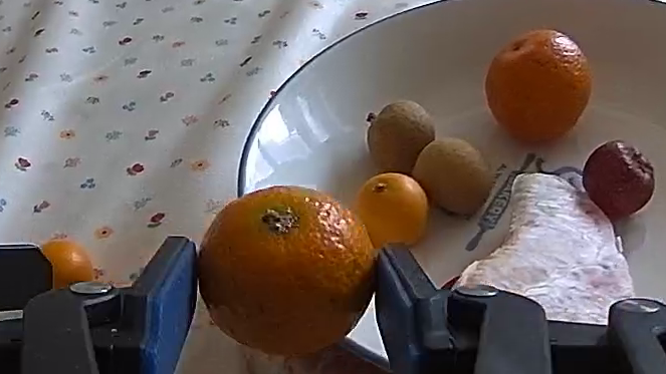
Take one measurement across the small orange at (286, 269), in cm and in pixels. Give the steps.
Physical span ≈ 3.1 cm
Edges: (286, 187), (286, 355)
Apparent span = 355 − 187 = 168 px
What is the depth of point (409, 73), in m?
0.305
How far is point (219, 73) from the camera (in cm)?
37.5
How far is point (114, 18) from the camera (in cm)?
45.5
